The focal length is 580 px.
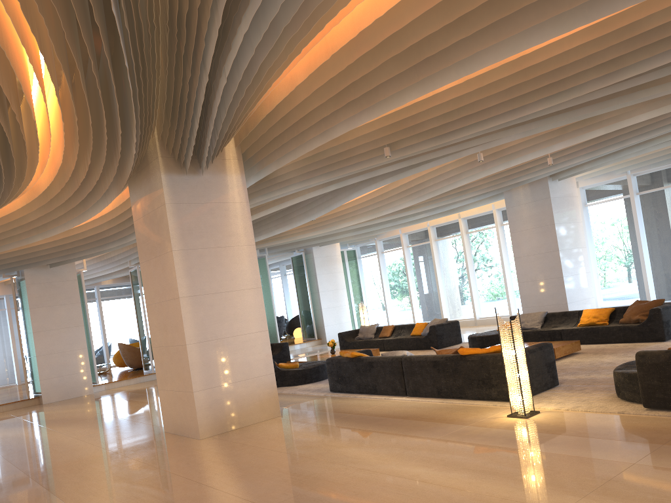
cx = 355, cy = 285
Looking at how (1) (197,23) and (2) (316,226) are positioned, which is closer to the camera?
(1) (197,23)

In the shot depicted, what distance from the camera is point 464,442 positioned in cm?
558

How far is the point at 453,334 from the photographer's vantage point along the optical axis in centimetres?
1390

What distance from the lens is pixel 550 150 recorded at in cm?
1013

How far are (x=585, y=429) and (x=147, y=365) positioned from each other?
14.9 metres

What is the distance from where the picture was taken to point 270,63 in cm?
533

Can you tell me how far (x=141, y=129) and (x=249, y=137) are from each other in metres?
1.88

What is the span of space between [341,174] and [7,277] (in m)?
10.7

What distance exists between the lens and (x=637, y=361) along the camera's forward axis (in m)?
5.67

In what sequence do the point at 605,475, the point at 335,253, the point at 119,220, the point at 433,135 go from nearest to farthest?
the point at 605,475, the point at 433,135, the point at 119,220, the point at 335,253

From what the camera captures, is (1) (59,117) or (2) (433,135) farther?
(2) (433,135)

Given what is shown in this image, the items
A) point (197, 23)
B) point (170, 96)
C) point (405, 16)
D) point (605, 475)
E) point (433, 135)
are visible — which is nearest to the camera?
point (605, 475)

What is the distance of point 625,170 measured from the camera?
47.4 ft

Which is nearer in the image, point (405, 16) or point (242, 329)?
point (405, 16)

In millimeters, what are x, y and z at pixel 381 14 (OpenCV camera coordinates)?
(226, -2344, 5036)

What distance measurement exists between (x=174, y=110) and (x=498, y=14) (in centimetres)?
361

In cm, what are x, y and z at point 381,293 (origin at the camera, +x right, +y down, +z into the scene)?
(100, 31, 2229)

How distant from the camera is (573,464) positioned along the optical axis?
4.51 m

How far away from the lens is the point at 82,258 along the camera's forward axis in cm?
1471

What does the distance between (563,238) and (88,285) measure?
58.6 ft

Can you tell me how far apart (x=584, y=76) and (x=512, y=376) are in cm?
355

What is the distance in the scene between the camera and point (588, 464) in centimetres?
447

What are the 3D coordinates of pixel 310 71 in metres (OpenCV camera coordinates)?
(-0.47, -2.24, 6.07)
